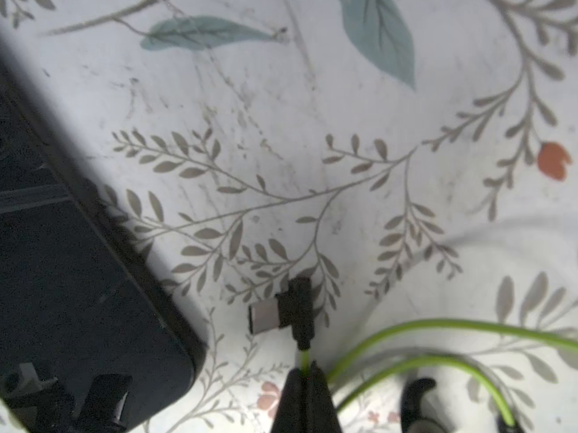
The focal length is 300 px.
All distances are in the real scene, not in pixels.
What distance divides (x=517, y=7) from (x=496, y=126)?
28 millimetres

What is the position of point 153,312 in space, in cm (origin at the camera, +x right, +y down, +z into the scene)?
(-4.2, 2.8, 9.6)

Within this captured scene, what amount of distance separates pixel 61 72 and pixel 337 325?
11.4 cm

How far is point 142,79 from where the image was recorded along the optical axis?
9.4 cm

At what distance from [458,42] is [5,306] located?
0.529ft

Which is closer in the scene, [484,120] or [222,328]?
[484,120]

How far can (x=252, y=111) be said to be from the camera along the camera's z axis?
0.295 ft

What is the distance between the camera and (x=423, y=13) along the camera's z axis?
7.8cm

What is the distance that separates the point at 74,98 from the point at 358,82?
88mm

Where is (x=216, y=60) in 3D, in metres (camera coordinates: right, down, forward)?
(-0.021, -0.043, 0.090)

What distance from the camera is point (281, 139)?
9.0 centimetres

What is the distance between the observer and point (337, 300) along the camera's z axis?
93mm

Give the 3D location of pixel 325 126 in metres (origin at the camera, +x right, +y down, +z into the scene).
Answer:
(0.011, -0.025, 0.087)

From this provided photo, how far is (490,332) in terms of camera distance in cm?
8.6

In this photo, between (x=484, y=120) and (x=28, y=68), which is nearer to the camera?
(x=484, y=120)

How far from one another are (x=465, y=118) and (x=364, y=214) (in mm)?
38

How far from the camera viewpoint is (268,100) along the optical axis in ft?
0.291

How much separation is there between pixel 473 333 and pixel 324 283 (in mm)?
48

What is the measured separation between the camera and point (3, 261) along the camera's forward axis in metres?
0.104

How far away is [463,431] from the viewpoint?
3.59 inches

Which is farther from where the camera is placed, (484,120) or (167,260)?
(167,260)
